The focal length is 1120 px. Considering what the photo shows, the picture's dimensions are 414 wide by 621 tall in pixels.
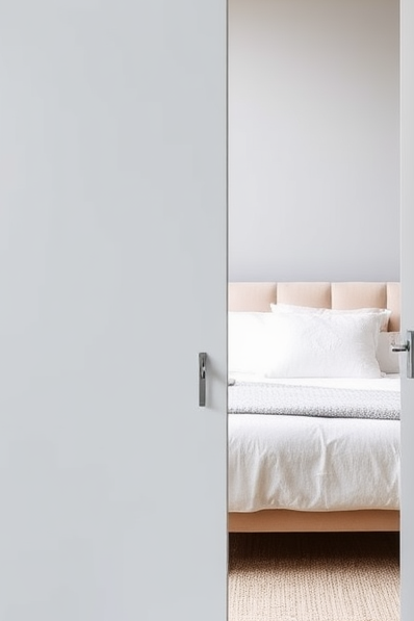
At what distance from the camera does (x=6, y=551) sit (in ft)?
8.87

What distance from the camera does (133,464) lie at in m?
2.68

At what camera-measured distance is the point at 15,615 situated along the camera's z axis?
2.71 m

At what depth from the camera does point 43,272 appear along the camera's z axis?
8.74ft

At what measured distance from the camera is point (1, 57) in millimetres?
2632

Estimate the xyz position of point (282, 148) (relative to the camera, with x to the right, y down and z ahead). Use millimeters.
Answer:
(390, -839, 5719)

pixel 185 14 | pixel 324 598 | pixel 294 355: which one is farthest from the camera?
pixel 294 355

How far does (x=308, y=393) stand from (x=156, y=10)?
2223 millimetres

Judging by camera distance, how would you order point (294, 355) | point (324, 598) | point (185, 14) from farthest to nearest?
point (294, 355)
point (324, 598)
point (185, 14)

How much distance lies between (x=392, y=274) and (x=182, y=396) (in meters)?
3.27

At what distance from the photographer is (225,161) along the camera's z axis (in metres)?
2.61

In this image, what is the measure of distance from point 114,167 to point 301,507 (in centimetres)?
182

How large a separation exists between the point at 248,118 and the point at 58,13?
10.4 feet

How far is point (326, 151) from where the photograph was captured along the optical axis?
18.7 ft

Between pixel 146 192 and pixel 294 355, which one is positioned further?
pixel 294 355

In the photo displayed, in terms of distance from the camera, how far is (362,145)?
18.7 feet

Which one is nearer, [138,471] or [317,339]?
[138,471]

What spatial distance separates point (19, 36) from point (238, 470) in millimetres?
1929

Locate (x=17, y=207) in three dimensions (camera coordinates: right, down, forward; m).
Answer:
(-0.44, -0.24, 2.65)

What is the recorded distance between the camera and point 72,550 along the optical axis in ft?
8.84

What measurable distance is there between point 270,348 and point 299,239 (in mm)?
797

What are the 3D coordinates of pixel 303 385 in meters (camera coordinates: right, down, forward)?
(0.41, 0.32, 4.77)

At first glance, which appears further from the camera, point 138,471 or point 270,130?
point 270,130
